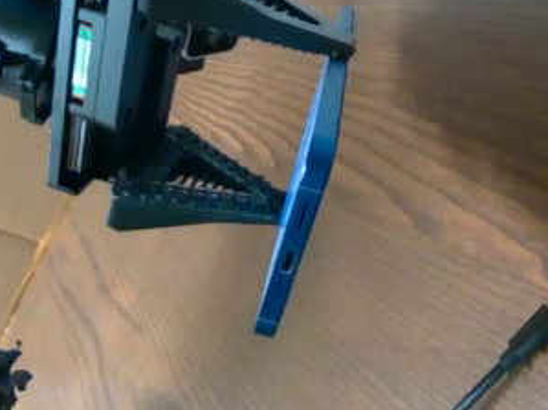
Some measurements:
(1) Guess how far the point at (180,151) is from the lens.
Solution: ~10.9in
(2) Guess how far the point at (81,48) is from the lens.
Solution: ~8.1in
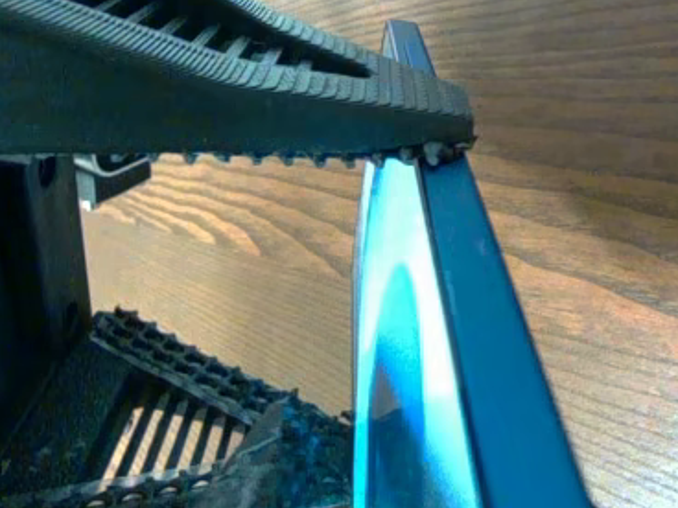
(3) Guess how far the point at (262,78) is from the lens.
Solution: ~2.5in
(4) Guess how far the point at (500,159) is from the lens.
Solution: ~8.9in
